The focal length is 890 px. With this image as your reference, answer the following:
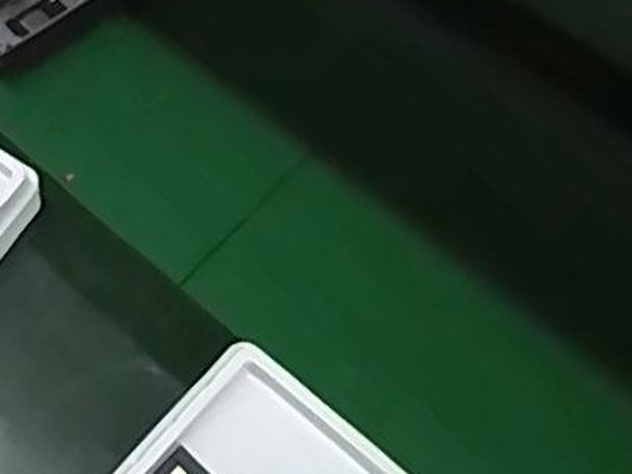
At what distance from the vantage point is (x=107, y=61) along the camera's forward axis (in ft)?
1.824

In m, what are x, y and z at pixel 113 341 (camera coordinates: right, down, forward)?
(-0.107, 0.055, 0.464)

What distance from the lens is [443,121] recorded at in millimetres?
774

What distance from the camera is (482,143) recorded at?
0.768 metres

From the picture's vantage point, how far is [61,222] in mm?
490

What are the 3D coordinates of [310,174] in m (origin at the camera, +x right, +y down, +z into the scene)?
(-0.007, -0.039, 0.565)

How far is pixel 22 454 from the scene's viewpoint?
1.415 feet

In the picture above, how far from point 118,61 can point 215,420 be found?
0.836ft

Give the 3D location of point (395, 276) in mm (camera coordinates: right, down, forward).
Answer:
(43, 23, 583)

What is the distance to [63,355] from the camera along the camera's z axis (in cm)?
45.3

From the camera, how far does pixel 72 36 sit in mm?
553

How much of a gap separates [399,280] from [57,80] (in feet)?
0.818

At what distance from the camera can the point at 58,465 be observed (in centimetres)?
43.4

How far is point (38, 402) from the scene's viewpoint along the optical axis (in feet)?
1.450
